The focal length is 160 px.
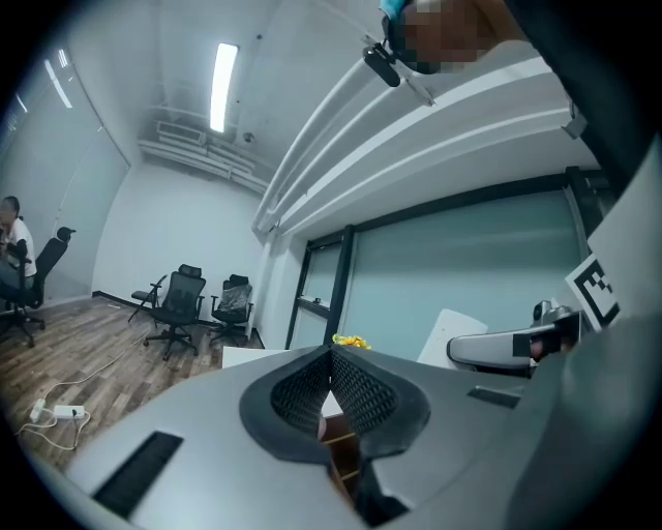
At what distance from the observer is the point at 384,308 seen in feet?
3.630

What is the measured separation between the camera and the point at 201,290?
185.4 centimetres

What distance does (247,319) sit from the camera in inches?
88.12

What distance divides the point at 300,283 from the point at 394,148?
190.1 cm

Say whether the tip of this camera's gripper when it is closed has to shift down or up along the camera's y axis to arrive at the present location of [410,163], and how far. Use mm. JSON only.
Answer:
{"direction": "up", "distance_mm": 649}

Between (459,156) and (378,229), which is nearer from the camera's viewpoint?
(459,156)

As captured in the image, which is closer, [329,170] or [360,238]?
[329,170]

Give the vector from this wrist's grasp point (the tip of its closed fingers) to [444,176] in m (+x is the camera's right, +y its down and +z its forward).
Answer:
(0.602, -0.536, 0.552)

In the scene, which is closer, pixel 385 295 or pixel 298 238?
pixel 385 295

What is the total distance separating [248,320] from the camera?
2.257 metres

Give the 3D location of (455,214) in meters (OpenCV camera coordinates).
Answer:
(0.789, -0.325, 0.806)

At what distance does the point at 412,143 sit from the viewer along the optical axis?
28.33 inches

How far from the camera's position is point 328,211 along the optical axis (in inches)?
56.10

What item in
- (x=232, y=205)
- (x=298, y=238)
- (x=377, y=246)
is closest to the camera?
(x=377, y=246)

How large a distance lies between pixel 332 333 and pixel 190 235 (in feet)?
9.310

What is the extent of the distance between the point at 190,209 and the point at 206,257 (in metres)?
0.924

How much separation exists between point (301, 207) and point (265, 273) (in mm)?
1488

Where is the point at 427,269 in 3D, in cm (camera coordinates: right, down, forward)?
(62.0, 2.3, 90.5)

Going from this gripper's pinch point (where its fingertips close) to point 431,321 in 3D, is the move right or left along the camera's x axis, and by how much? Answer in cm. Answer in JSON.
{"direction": "right", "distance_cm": 59.4}

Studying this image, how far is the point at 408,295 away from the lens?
980 millimetres

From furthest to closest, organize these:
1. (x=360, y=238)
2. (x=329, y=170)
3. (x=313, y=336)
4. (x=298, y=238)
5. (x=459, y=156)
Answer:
(x=298, y=238), (x=313, y=336), (x=360, y=238), (x=329, y=170), (x=459, y=156)

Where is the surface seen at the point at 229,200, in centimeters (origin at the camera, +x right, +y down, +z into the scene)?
(-194.1, -126.2, 255.5)

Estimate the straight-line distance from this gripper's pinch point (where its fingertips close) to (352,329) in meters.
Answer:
1.311

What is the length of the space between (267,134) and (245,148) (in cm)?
60.2

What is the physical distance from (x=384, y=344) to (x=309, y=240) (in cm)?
173.1

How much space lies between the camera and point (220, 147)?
6.548ft

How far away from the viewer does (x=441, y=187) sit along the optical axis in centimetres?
75.3
